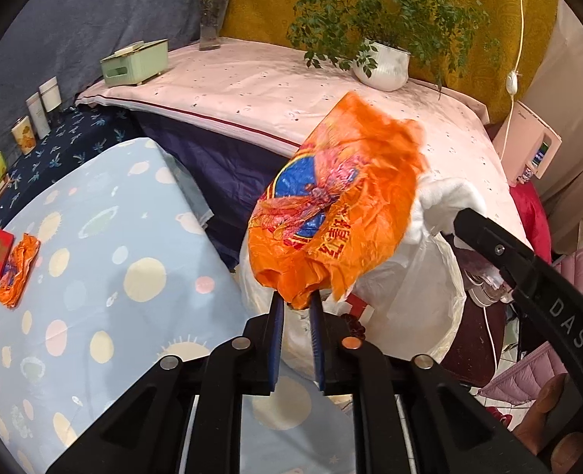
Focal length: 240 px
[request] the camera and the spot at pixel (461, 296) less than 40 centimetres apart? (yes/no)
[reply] yes
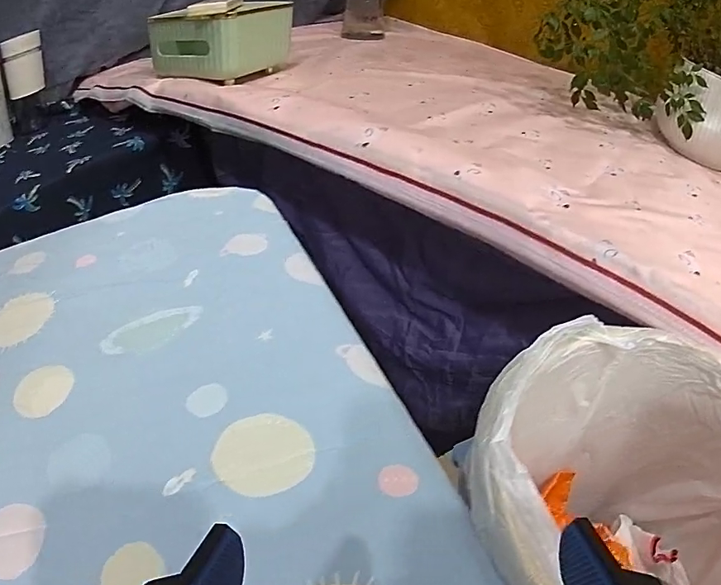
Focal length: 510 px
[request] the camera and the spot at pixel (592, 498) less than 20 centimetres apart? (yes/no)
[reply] no
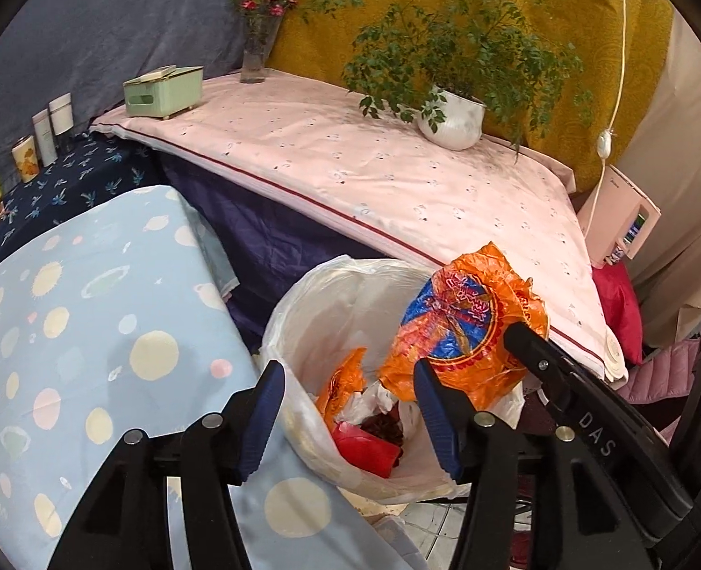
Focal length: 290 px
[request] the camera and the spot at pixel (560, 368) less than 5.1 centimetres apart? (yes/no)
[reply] no
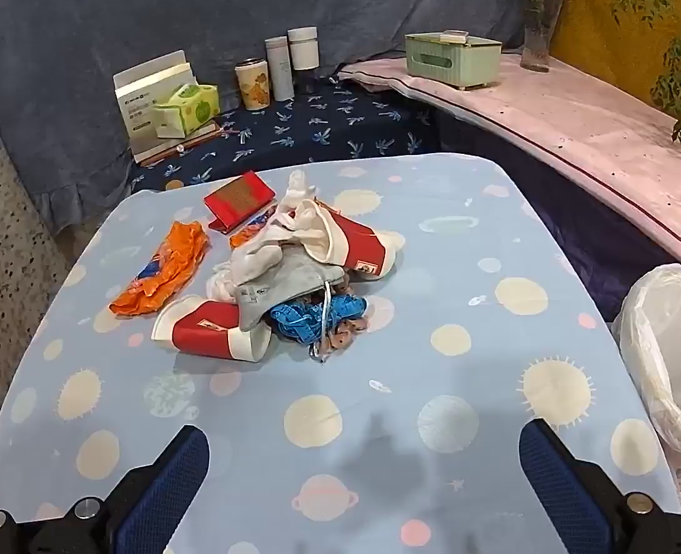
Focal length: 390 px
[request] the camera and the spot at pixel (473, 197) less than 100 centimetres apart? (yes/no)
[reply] yes
